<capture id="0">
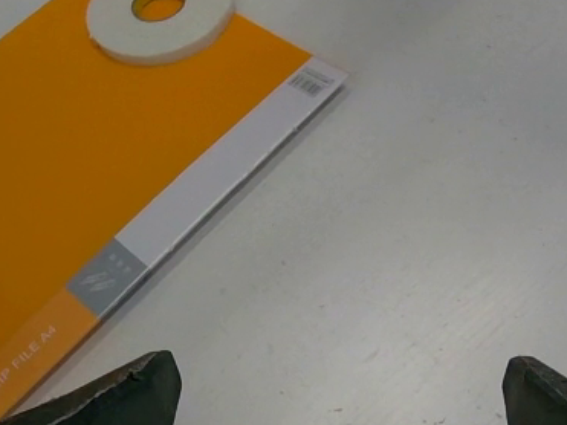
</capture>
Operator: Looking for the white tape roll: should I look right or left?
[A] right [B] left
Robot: B
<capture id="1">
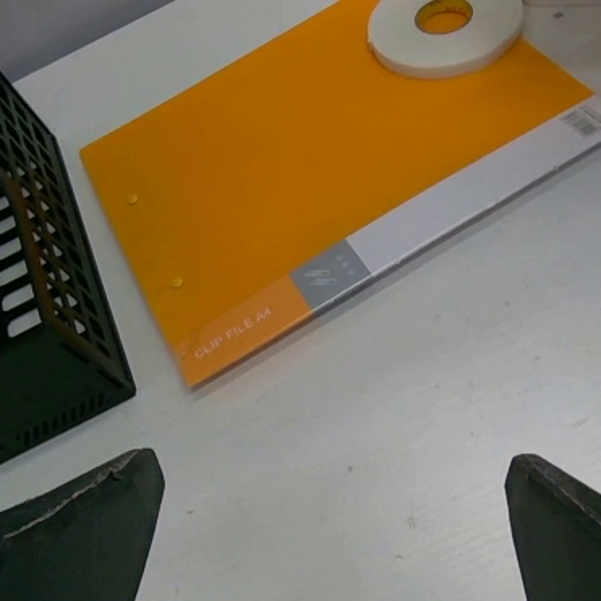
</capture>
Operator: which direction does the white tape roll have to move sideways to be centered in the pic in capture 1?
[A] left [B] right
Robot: A
